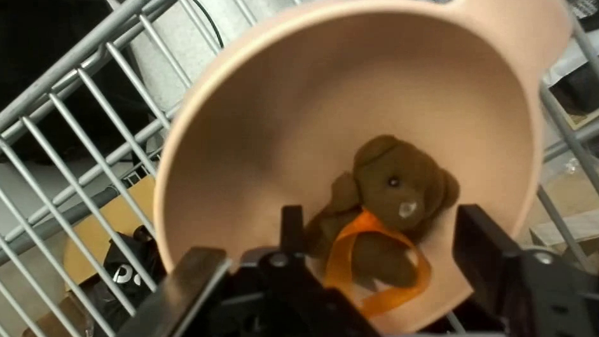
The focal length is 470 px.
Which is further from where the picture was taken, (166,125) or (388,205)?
(166,125)

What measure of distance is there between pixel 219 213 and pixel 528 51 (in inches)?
4.43

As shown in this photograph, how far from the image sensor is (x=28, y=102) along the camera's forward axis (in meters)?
0.223

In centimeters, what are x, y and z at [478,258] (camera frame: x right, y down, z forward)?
(5.8, 2.9, 14.9)

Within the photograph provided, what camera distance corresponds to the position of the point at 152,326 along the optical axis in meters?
0.095

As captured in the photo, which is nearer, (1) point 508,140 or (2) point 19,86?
(1) point 508,140

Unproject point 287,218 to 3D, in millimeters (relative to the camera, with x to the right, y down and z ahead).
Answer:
(-4, 16, 152)

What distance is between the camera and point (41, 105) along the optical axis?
0.233 m

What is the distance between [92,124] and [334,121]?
2.260ft

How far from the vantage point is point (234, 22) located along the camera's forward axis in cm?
91.3

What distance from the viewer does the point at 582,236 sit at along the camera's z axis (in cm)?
45.2

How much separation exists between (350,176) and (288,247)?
61mm

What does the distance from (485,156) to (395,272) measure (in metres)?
0.053

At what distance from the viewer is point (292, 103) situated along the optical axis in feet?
0.551

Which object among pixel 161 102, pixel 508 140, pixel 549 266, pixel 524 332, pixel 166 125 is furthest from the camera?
pixel 161 102

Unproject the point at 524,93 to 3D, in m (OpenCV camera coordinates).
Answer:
(0.065, -0.022, 0.136)

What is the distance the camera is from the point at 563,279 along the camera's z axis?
11.2 cm

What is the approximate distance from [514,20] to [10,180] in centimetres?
83.6

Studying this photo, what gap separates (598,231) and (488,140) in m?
0.371

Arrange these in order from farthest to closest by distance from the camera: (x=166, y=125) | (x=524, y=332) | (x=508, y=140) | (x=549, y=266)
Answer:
(x=166, y=125)
(x=508, y=140)
(x=549, y=266)
(x=524, y=332)

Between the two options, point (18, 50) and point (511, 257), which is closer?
point (511, 257)

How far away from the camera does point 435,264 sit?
177 mm

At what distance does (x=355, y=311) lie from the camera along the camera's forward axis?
94mm
